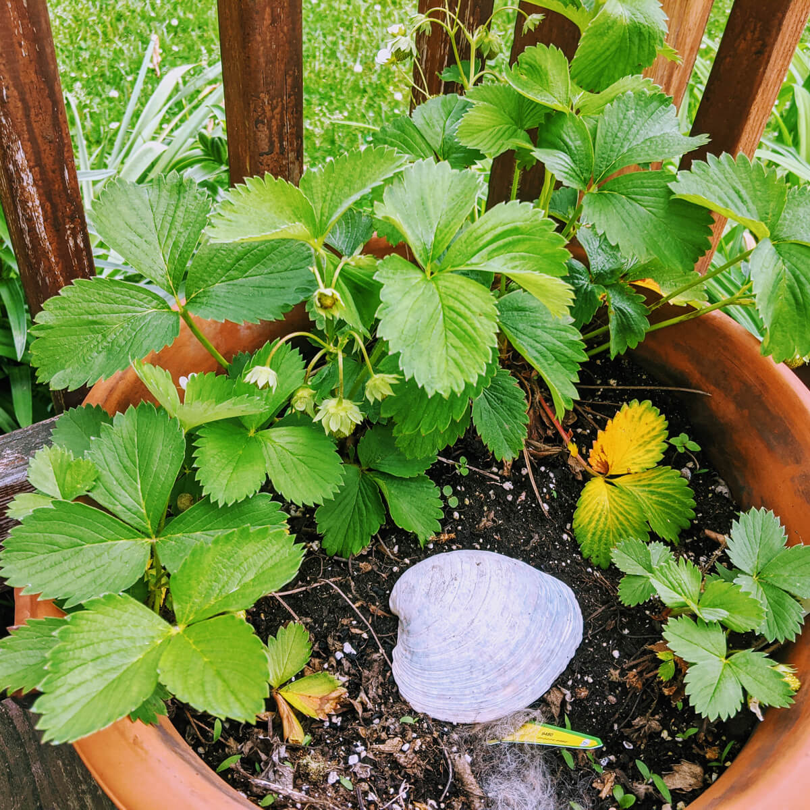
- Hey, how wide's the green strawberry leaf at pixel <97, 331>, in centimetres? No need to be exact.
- 5 cm
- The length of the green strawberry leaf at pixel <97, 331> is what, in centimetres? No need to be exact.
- 7 cm
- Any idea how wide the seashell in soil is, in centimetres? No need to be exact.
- 9 cm
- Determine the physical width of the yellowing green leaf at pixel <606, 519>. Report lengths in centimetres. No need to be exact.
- 4 cm
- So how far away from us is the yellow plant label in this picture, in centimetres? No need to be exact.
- 55 cm
